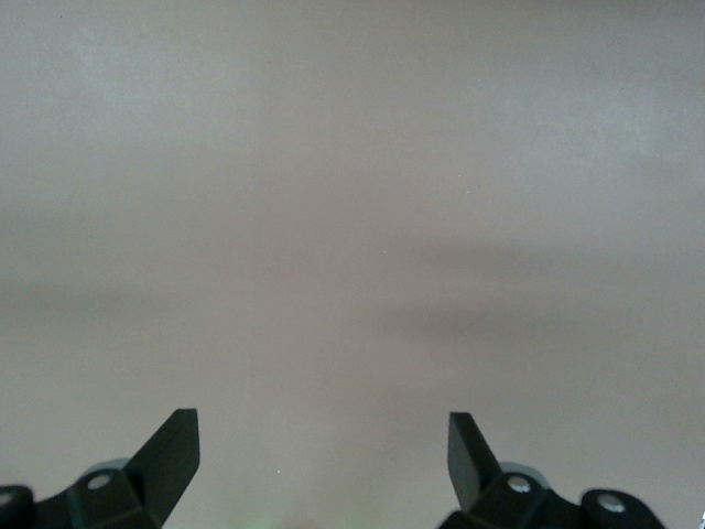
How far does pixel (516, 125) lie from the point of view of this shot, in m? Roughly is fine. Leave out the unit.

0.52

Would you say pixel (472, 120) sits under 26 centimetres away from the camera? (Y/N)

N

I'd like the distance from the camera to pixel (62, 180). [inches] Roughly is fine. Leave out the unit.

20

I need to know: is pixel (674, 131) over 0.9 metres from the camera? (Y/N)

N

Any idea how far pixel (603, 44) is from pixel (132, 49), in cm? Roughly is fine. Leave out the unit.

54

